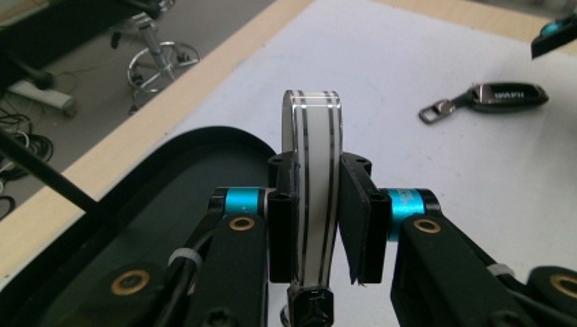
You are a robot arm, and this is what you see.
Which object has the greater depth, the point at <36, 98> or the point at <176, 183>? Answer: point at <36, 98>
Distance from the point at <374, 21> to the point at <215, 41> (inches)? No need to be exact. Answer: 49
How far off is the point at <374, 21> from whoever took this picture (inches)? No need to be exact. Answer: 19
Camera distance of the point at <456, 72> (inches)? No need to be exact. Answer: 16
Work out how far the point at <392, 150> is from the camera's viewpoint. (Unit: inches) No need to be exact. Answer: 13
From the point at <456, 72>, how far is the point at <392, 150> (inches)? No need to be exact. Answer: 7
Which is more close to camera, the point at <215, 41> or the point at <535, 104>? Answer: point at <535, 104>
